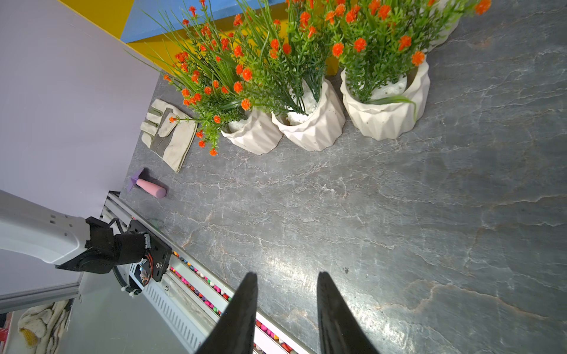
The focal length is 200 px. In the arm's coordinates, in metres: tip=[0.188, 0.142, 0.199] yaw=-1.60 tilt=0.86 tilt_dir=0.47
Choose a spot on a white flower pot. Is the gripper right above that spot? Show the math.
White flower pot: at (310, 122)
Spot straight below the gripper: (358, 250)
Gap right in the image: about -0.029 m
Gap up in the image: about 0.140 m
Image right, in the arm's axes = (cos(yaw), sin(yaw)) = (cos(-1.60), sin(-1.60)) = (-0.029, -1.000)
Image up, in the arm's axes = (-sin(yaw), cos(yaw)) = (1.000, -0.029)
Move = gap right * image right + gap up * image up = -0.029 * (-0.029, -1.000) + 0.140 * (1.000, -0.029) = (0.141, 0.025) m
New position = tip + move = (0.188, 0.142) + (0.141, 0.025) = (0.329, 0.167) m
Distance to move = sqrt(0.141^2 + 0.025^2) = 0.143 m
Lined up (within 0.02 m)? 0.143 >= 0.02, so no
